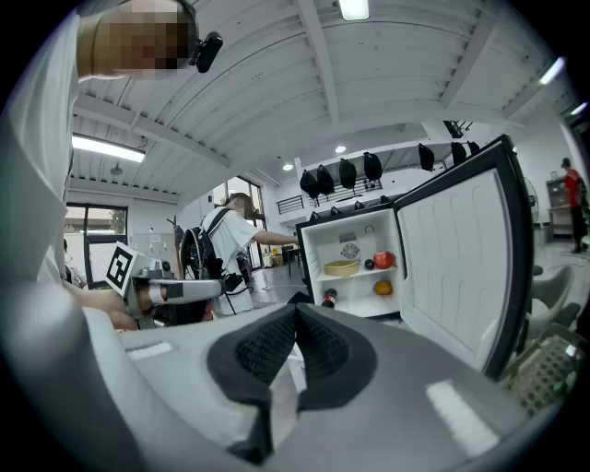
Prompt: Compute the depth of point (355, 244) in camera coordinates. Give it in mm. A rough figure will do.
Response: approx. 719 mm

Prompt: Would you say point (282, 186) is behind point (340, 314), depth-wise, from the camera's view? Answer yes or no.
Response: yes

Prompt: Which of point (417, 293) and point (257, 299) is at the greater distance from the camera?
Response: point (257, 299)

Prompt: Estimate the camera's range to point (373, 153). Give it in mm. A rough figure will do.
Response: approx. 1120 mm

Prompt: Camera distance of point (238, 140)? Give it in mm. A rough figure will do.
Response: approx. 1888 mm

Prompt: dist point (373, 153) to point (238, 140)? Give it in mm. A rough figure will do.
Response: approx. 1969 mm

